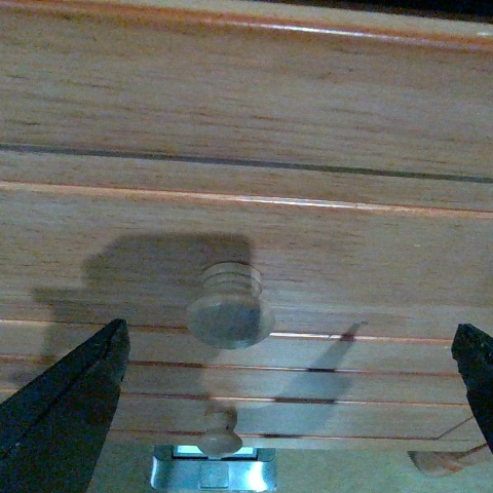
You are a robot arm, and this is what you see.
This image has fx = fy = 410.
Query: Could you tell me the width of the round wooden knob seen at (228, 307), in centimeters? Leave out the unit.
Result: 1.9
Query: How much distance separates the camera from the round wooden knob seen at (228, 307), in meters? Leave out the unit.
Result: 0.098
